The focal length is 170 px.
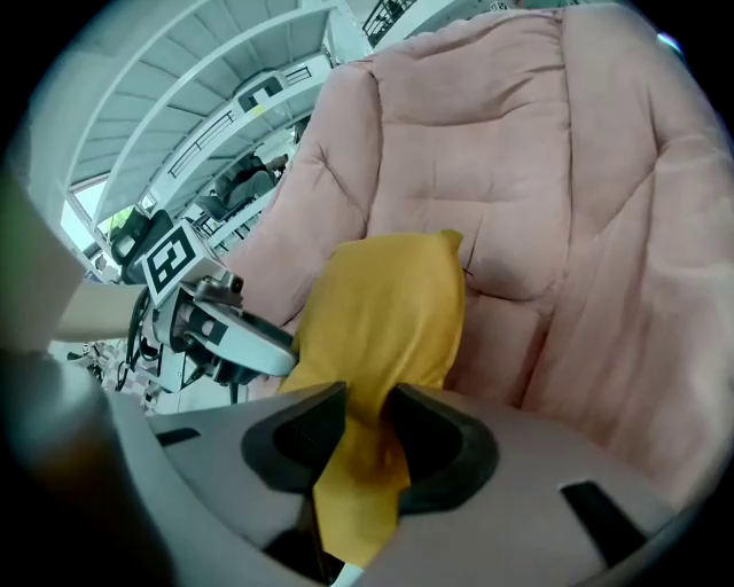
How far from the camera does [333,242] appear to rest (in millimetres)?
339

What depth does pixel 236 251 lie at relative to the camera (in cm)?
27.5

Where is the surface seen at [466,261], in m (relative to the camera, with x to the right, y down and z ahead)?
(0.158, -0.057, 0.255)

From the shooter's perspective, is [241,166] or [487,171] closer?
[487,171]

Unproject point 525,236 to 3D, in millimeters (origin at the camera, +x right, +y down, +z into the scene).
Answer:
(208, -80, 175)

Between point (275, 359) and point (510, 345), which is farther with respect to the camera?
point (510, 345)

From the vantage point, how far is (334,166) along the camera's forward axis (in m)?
0.31

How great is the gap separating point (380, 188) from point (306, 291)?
0.873 feet

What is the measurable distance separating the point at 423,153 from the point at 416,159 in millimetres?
18

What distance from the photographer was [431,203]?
29.1 cm

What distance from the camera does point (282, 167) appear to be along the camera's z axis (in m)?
1.36

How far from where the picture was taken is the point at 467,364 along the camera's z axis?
0.19 m

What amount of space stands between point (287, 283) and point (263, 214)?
6.33 inches

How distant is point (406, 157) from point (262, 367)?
401 mm

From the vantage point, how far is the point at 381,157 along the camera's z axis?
12.36 inches

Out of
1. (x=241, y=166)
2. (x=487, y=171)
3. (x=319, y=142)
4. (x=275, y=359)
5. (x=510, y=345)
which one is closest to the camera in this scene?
(x=275, y=359)

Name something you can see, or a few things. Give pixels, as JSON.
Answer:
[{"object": "cushion", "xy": [389, 310]}]

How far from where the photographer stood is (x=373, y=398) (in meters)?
0.10
